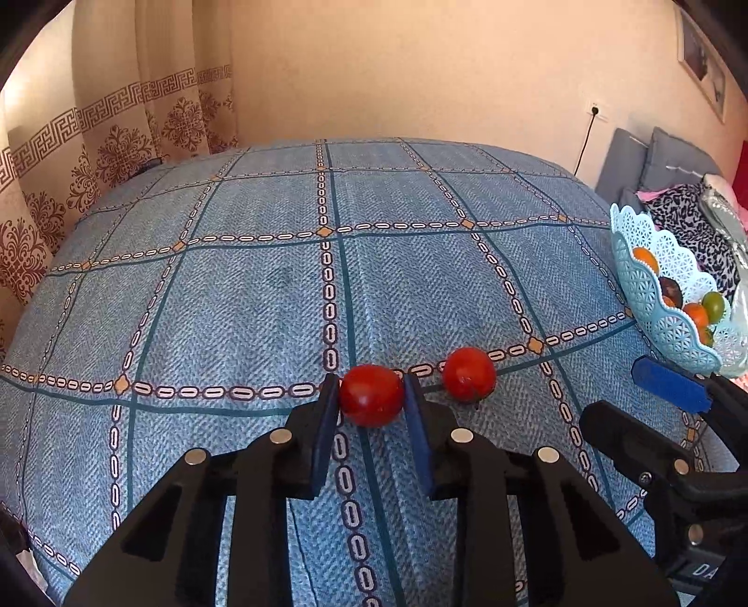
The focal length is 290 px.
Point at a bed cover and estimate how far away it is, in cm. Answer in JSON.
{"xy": [196, 308], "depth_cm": 16.1}
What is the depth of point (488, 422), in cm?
12.9
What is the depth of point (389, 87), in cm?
78.5
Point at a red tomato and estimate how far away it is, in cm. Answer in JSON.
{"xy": [372, 392], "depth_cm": 11.0}
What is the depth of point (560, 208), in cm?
26.6
